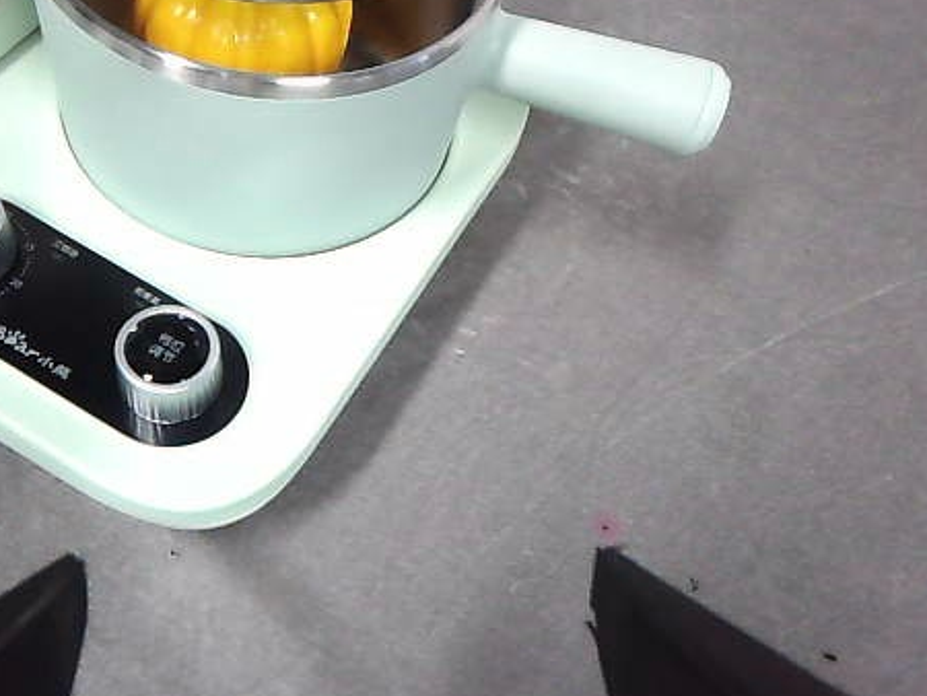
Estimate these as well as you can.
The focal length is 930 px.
**Is the breadth of the handle at (x=664, y=97) smaller than 1.6 cm? Write 1 for yes and 0 for no.**
0

**Compute the real length of the handle at (x=664, y=97). (Unit: cm) Use a full sentence.**
The physical length of the handle at (x=664, y=97) comes to roughly 7.8 cm.

**please estimate depth for the handle at (x=664, y=97)
(Unit: cm) Use a full sentence.**
Along the camera's viewing axis, the handle at (x=664, y=97) is 30.8 cm out.

